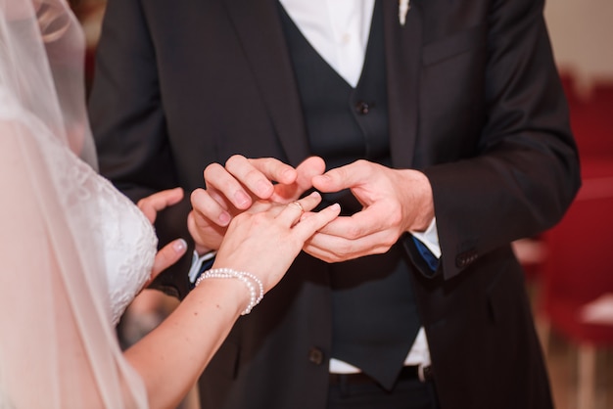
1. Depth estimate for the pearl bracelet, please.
Approx. 1132 millimetres.
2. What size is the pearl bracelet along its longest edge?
Approx. 62 millimetres.
